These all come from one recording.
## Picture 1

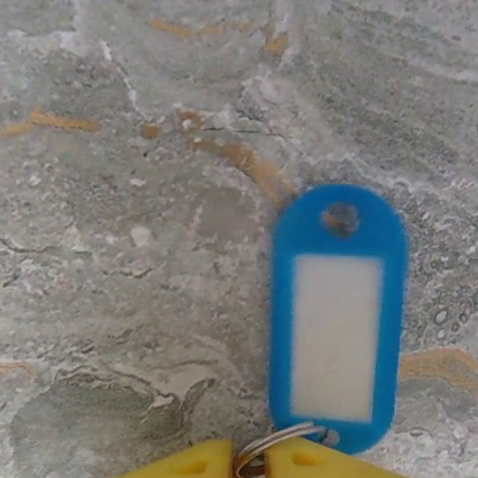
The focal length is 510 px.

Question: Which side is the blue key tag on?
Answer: Right.

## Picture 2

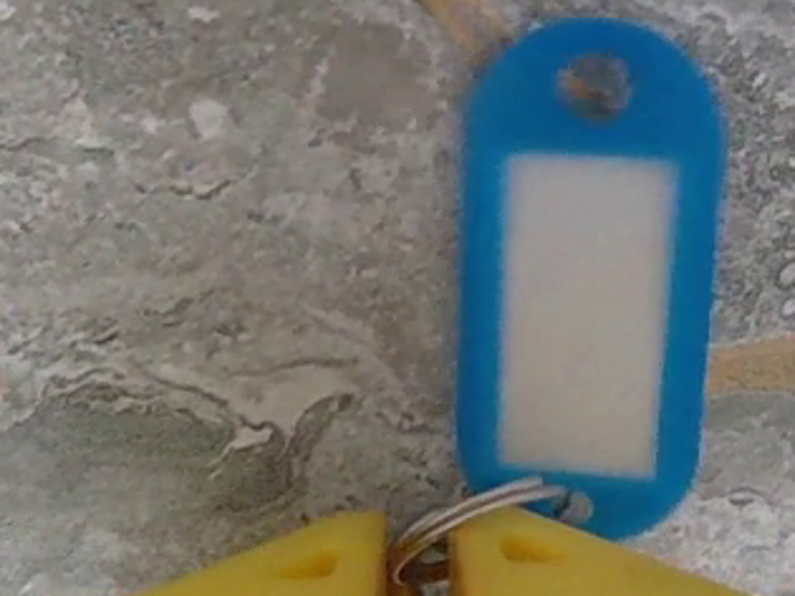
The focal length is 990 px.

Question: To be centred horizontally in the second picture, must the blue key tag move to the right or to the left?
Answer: Left.

